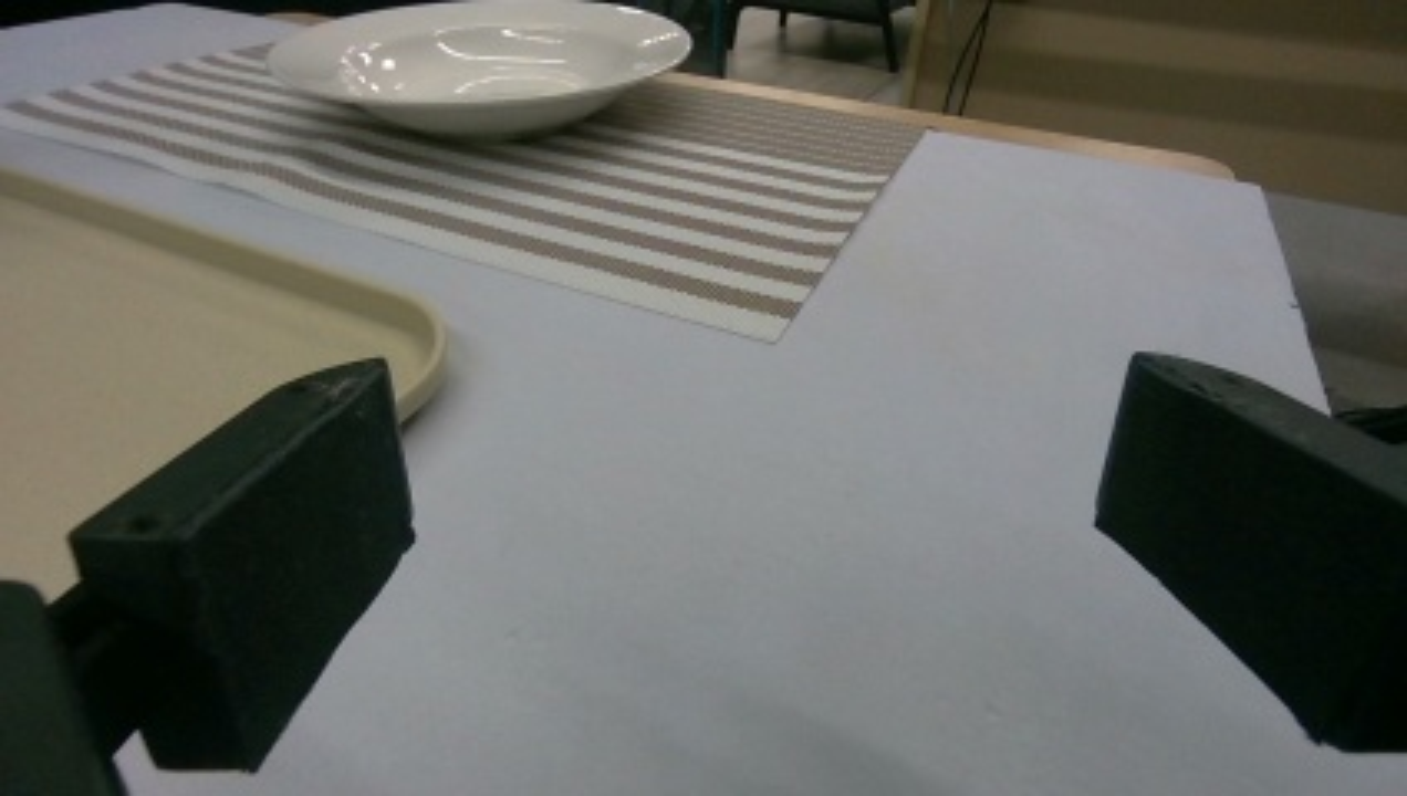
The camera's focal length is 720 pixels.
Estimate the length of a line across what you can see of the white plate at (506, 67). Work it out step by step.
True span ≈ 19.0 cm
Opposite edges: (270, 69), (671, 69)
Span in pixels = 671 − 270 = 401 px
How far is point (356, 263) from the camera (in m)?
0.266
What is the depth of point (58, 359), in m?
0.209
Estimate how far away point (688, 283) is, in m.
0.256
